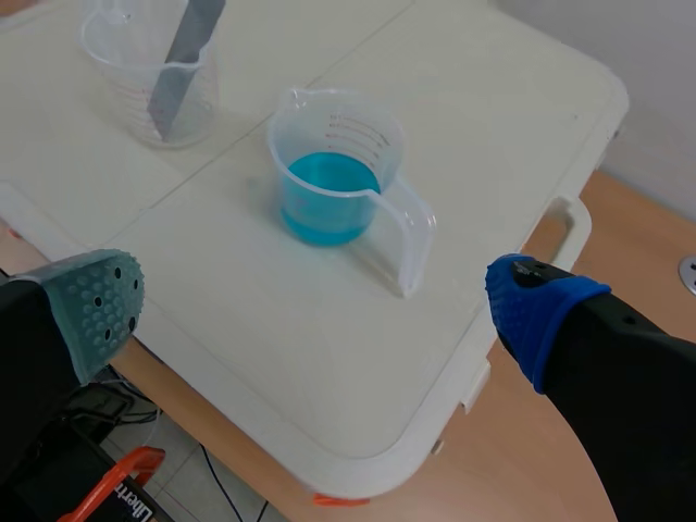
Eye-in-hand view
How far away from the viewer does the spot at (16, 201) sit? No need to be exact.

32 centimeters

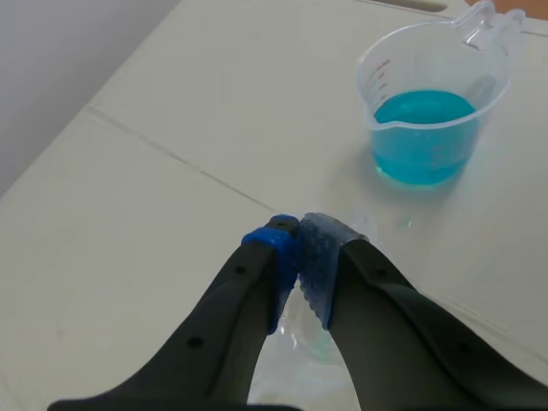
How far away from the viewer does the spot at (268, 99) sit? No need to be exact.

39 centimeters

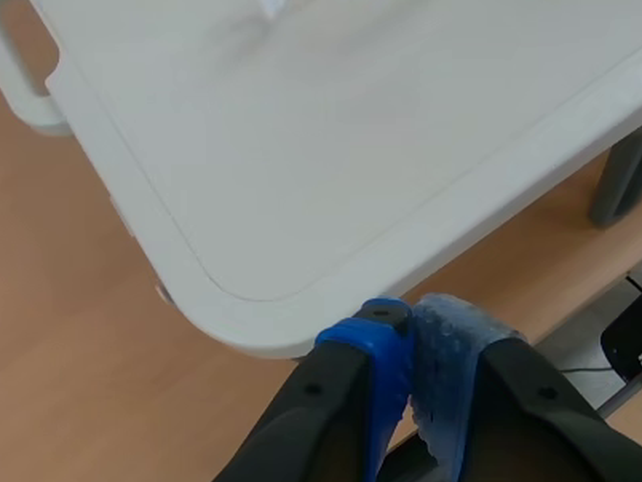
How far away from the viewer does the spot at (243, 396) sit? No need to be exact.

52 centimeters

